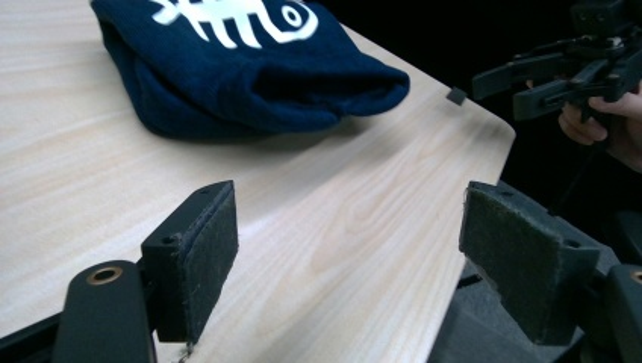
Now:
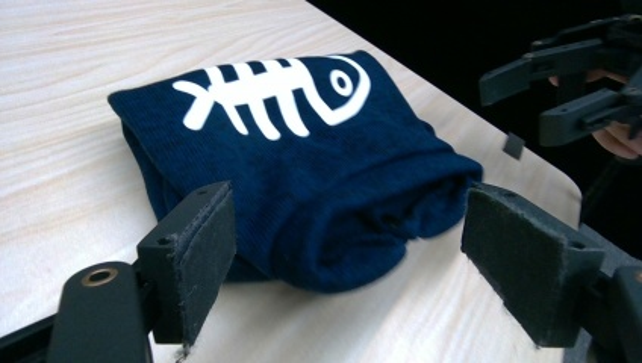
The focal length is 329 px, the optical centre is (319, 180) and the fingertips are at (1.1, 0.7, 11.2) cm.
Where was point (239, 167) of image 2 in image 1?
[199, 54]
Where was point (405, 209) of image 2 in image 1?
[340, 98]
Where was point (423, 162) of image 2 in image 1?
[352, 60]
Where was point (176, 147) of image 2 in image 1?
[146, 29]
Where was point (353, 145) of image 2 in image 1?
[297, 52]
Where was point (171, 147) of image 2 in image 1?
[142, 28]
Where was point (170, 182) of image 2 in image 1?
[140, 54]
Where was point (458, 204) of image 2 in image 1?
[384, 99]
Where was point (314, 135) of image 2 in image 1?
[265, 48]
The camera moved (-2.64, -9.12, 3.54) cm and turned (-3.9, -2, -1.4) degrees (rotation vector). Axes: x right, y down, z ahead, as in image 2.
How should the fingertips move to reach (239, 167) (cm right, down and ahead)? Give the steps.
In image 1: (199, 54)
Lens distortion: small
Corrected for the turn = (199, 54) rotated by (3.9, 2, 1.4) degrees = (212, 26)
Parallax in y = 26 − 167 = -141 px
Pixels from centre = 26 − 180 = -154 px
Depth = (focal length × move down − pixels from centre × move ahead) / parallax = (329 × (-9.12) − (-154) × 3.54) / (-141) = (-3000.48 − (-545.16)) / (-141) = -2455.32 / (-141) = 17.4 cm
Right of the camera = (x − centre x) × depth / focal length = (239 − 319) × 17.4 / 329 = -4.2 cm
Down from the camera = (y − centre y) × depth / focal length = (167 − 180) × 17.4 / 329 = -0.7 cm
Offset = (right, down, depth) − fingertips = (-4.2, -0.7, 17.4) − (1.1, 0.7, 11.2) = (-5.3, -1.4, 6.2) cm
Between the fingers? no
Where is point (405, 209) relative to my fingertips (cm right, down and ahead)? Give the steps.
In image 1: (340, 98)
Lens distortion: small
Corrected for the turn = (340, 98) rotated by (3.9, 2, 1.4) degrees = (354, 74)
Parallax in y = 74 − 209 = -135 px
Pixels from centre = 74 − 180 = -106 px
Depth = (focal length × move down − pixels from centre × move ahead) / parallax = (329 × (-9.12) − (-106) × 3.54) / (-135) = (-3000.48 − (-375.24)) / (-135) = -2625.24 / (-135) = 19.4 cm
Right of the camera = (x − centre x) × depth / focal length = (405 − 319) × 19.4 / 329 = 5.1 cm
Down from the camera = (y − centre y) × depth / focal length = (209 − 180) × 19.4 / 329 = 1.7 cm
Offset = (right, down, depth) − fingertips = (5.1, 1.7, 19.4) − (1.1, 0.7, 11.2) = (4.0, 1.0, 8.2) cm
Between the fingers? no
